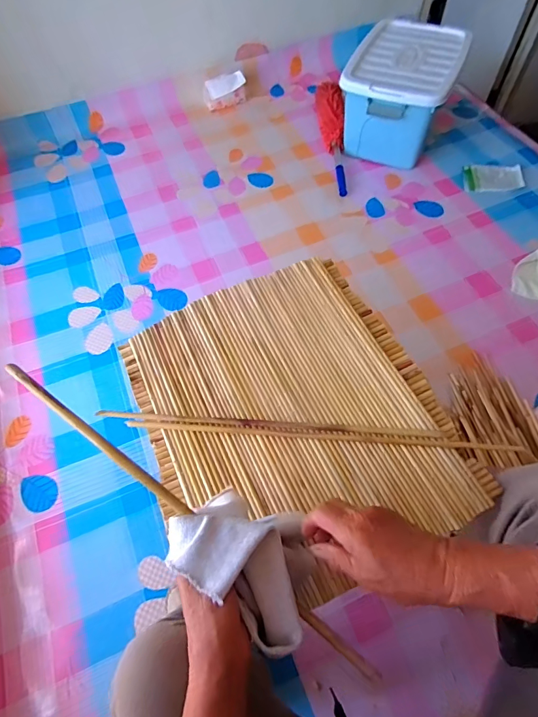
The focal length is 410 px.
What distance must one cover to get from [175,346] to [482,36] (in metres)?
2.25

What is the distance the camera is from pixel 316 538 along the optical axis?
15.91 inches

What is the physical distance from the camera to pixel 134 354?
0.67 m

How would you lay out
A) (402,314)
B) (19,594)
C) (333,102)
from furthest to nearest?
1. (333,102)
2. (402,314)
3. (19,594)

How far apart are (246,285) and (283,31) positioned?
4.328 feet

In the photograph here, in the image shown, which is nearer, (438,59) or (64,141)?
(438,59)

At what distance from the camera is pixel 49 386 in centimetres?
90.5

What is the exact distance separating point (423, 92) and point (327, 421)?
0.97m

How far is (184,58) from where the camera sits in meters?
1.48

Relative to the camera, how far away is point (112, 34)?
1.35 meters

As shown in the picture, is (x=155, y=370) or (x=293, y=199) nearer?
(x=155, y=370)

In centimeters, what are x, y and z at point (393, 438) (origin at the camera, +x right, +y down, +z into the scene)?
(18.1, 11.7, 59.1)

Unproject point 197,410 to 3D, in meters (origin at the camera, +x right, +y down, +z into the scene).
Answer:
(-0.110, 0.080, 0.618)

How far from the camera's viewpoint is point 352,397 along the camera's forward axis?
0.63m

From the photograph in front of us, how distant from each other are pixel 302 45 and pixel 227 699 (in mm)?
1887

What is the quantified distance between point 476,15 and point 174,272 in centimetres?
200.2

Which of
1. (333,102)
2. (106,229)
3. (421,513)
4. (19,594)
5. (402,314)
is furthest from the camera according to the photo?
(333,102)

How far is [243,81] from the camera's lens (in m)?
1.35

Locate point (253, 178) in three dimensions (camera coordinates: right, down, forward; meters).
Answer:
(-0.047, -0.554, 1.253)

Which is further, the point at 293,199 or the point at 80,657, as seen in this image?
the point at 293,199

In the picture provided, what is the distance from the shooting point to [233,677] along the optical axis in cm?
31.6

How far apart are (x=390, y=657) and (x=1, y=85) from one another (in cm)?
182.2

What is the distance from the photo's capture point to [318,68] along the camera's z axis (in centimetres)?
154.2
